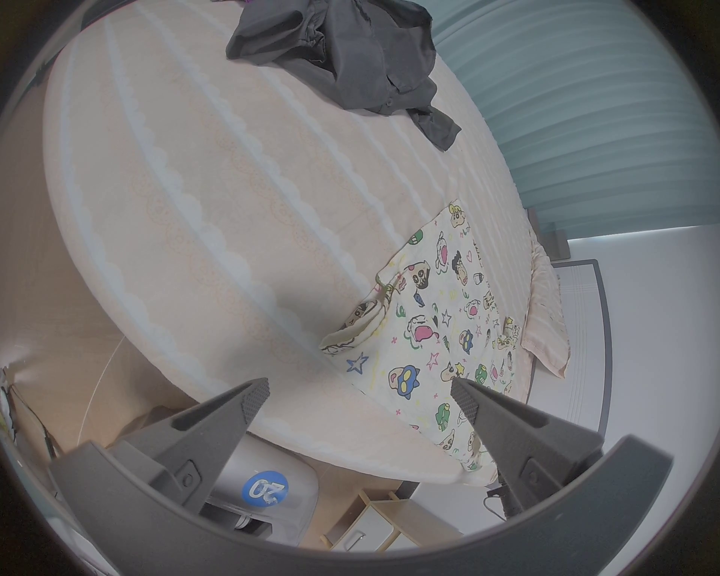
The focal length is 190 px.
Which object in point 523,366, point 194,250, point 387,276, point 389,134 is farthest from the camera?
point 523,366

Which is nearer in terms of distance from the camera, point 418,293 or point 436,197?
point 418,293

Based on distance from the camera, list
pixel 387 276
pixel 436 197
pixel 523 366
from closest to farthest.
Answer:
pixel 387 276, pixel 436 197, pixel 523 366

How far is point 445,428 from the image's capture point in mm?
256

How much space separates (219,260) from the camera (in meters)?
0.122

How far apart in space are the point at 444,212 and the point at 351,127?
188 mm

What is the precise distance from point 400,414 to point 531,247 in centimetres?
119.0

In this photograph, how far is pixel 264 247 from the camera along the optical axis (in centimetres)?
14.2

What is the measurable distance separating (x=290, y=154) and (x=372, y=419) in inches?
11.19

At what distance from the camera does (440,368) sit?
9.93 inches

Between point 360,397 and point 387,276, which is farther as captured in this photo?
point 387,276

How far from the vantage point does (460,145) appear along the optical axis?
39.7 cm

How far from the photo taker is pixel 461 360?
0.299 m

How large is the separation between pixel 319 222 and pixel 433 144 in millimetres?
320

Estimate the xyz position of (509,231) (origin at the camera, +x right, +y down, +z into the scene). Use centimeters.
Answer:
(54.2, -20.5, 57.9)

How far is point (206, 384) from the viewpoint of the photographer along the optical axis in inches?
4.40

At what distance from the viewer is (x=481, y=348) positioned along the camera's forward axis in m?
0.353

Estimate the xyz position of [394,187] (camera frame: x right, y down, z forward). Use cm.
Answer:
(4.6, -13.1, 23.3)

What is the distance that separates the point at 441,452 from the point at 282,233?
0.410m

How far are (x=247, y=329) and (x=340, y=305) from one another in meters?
0.082

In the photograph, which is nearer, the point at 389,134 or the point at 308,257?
the point at 308,257

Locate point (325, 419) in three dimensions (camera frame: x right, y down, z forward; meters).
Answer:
(-0.032, 0.124, 0.161)

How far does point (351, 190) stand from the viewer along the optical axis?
0.638 feet
